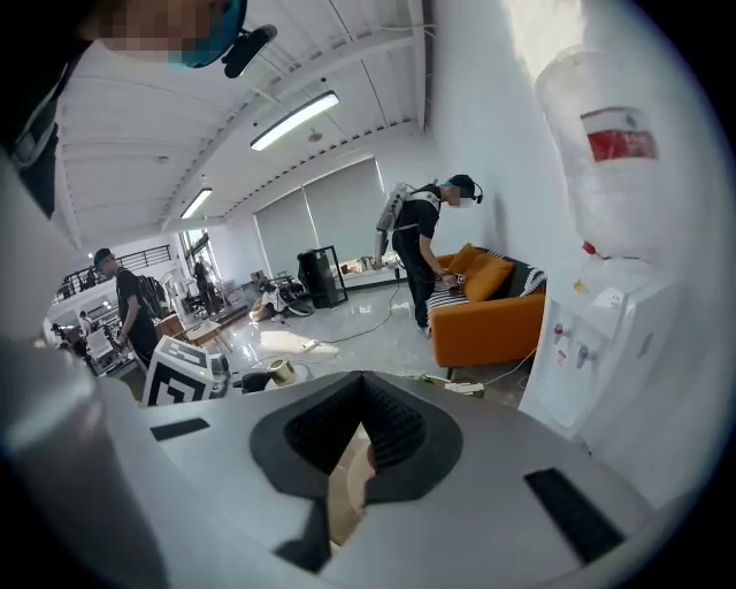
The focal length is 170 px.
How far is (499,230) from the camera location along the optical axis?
116.8cm

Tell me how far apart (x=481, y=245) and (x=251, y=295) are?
15.900 ft

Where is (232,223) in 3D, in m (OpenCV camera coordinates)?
(-3.723, -1.835, 3.963)

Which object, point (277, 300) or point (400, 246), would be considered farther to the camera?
point (277, 300)

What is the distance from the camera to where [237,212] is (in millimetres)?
3749

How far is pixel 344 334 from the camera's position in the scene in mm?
2047

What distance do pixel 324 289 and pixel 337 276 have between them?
14.42 inches

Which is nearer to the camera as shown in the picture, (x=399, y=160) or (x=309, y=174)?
(x=399, y=160)

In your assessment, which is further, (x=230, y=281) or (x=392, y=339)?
(x=230, y=281)

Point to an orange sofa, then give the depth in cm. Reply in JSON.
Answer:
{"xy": [493, 310], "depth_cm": 78.4}

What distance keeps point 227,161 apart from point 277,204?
173.2 cm

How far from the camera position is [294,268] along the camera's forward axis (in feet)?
13.259

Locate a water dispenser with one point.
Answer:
(610, 344)

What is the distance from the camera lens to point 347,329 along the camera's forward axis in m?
2.127

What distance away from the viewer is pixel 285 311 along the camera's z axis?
125.20 inches

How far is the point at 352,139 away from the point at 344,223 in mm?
1633

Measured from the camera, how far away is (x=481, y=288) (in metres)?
1.103

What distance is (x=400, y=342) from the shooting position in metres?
1.620

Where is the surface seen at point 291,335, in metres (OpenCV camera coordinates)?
(-1.080, 0.656, 2.338)
